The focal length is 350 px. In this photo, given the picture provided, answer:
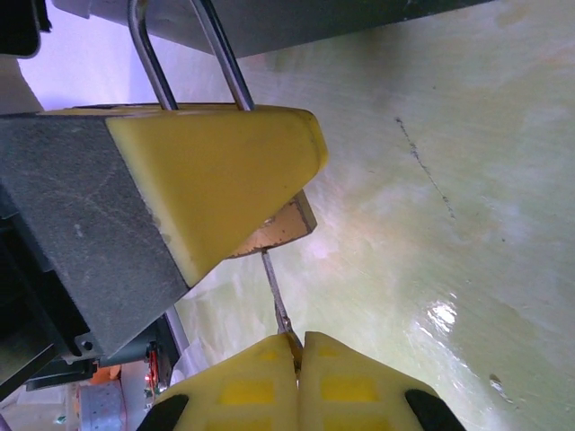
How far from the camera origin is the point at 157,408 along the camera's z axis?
0.060 m

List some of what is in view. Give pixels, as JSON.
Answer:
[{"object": "key", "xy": [275, 293]}]

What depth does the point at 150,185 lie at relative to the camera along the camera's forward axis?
63 millimetres

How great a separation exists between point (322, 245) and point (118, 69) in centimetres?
59.7

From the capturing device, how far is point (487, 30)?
0.087 metres

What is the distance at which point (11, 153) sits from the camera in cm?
6.7

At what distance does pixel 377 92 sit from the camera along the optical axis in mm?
119

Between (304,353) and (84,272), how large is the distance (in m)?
0.051

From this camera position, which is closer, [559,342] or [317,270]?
[559,342]

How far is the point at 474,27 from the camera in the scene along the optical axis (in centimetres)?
9.0

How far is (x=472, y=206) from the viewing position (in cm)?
9.1

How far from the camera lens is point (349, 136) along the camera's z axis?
0.131m

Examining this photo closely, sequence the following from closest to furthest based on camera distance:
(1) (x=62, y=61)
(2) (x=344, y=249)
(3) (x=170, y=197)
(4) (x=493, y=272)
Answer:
1. (3) (x=170, y=197)
2. (4) (x=493, y=272)
3. (2) (x=344, y=249)
4. (1) (x=62, y=61)

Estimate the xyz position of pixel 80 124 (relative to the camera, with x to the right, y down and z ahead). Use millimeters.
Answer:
(-37, -16, 62)

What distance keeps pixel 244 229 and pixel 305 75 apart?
110 mm

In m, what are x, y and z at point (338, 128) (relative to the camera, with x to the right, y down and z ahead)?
(0.019, -0.034, 0.137)

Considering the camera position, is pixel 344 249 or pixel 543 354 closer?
pixel 543 354

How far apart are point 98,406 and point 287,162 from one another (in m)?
0.814
